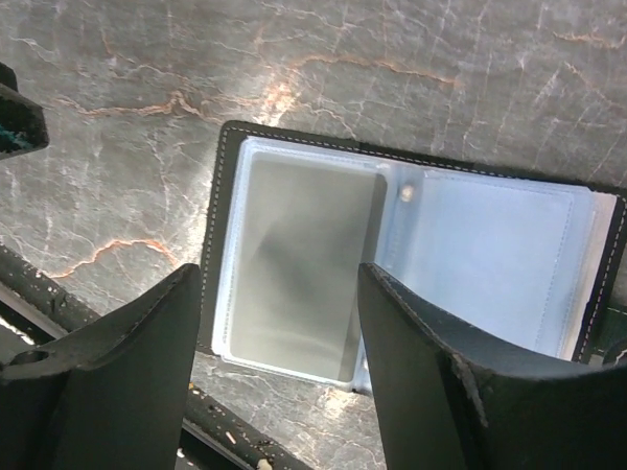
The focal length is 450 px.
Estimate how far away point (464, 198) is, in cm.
17.2
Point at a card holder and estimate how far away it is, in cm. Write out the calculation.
Position in the image: (502, 244)
Opposite edges: (206, 239), (599, 310)
Apparent span = √((599 − 206)² + (310 − 239)²) = 399 px
Real span ≈ 15.9 cm
Distance from the camera = focal length × real span / apparent span = 450 × 15.9 / 399 = 17.9 cm
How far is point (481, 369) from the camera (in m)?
0.06
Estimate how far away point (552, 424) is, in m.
0.05
